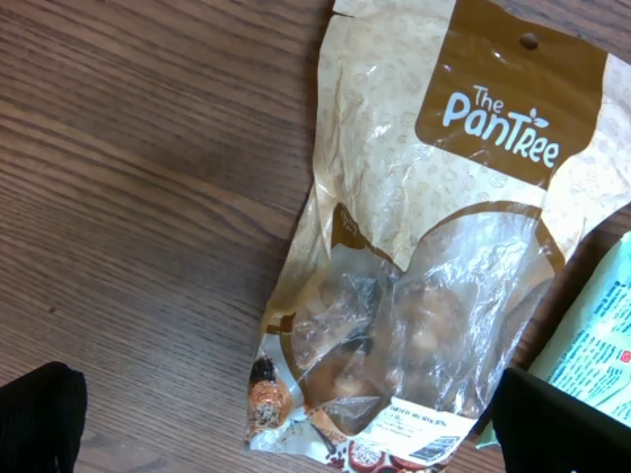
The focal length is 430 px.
Tell me how far the end effector's fingertips are from the brown snack bag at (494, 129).
12.7cm
Tell me how far the end effector's fingertips are from the white barcode label at (416, 432).
12.2cm
Tell me how far the end effector's fingertips are from the green packet.
18.0cm
